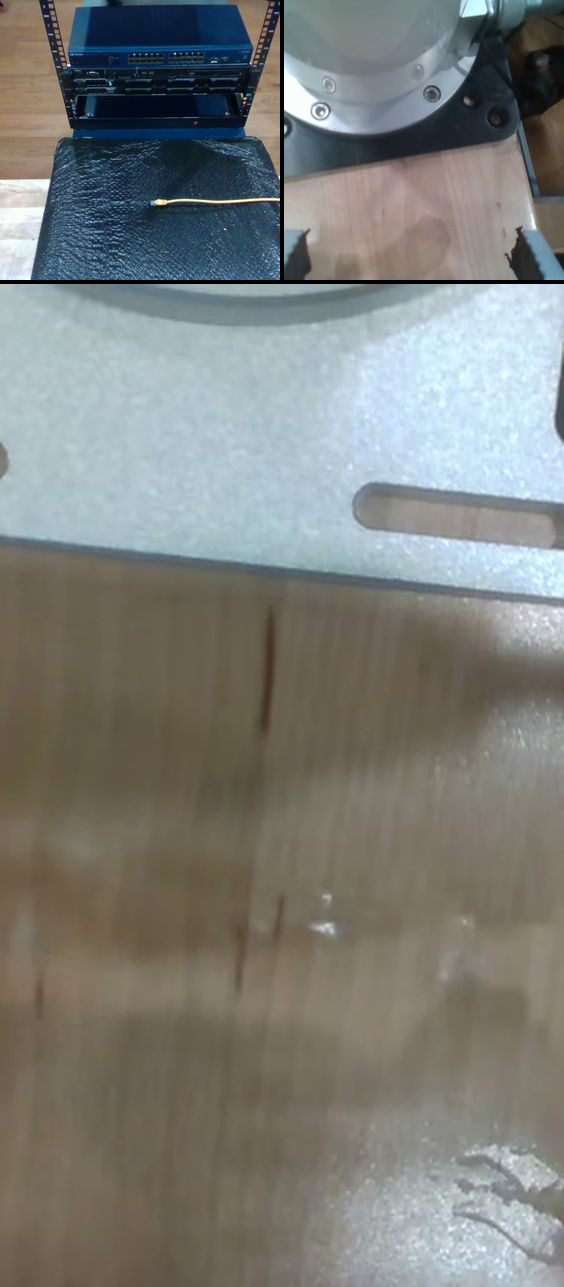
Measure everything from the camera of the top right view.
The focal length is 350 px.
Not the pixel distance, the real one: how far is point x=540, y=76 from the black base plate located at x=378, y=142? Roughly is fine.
Just about 0.09 metres.
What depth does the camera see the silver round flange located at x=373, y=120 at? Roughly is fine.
Around 0.17 metres.
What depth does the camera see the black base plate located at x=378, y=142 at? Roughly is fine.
Approximately 0.18 metres.
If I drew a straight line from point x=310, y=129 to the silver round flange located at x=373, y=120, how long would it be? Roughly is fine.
The distance is about 0.03 metres.
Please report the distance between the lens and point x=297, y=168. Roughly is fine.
I'd say 0.17 metres.
